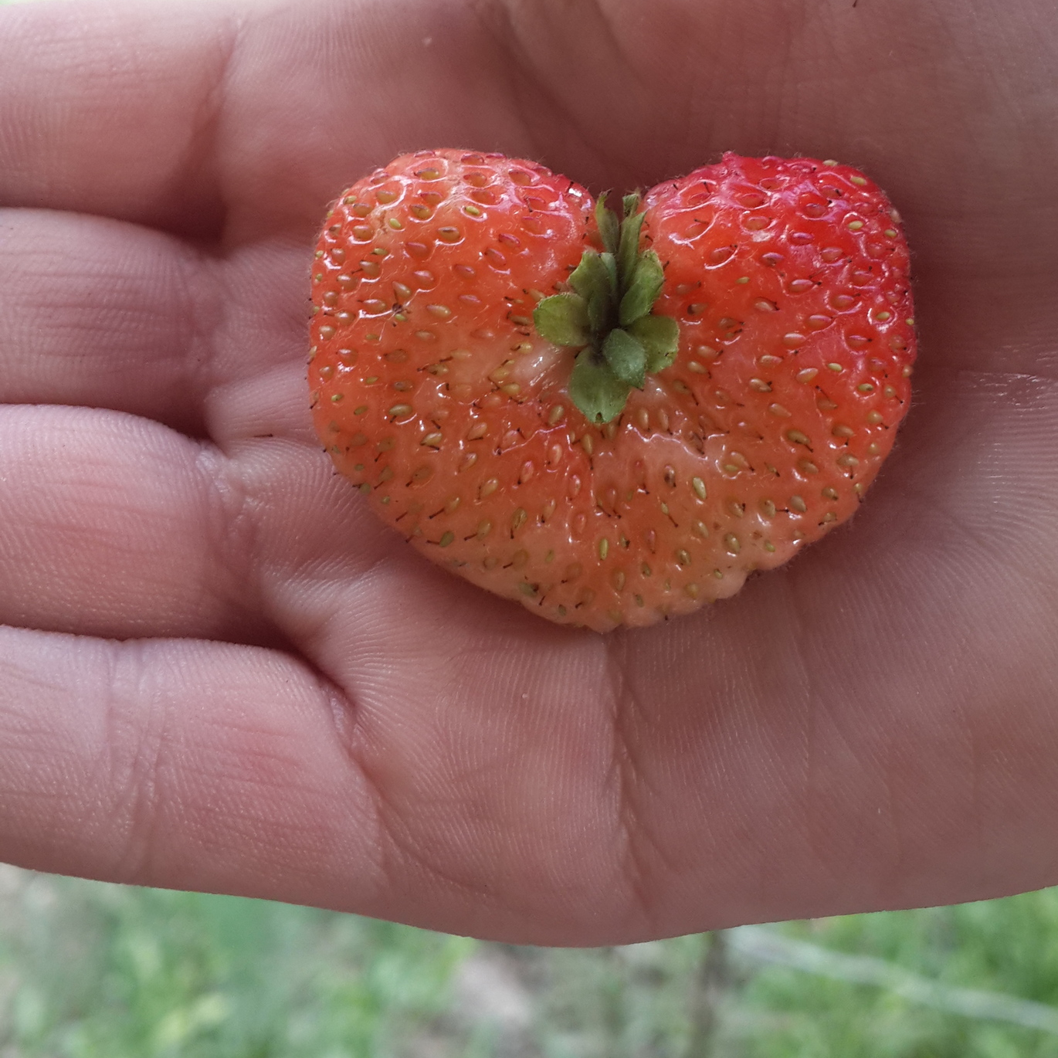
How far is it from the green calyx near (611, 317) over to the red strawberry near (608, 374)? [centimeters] 0.5 cm
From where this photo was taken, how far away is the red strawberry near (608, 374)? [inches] 7.1 in
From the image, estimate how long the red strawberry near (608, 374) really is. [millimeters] 48 mm
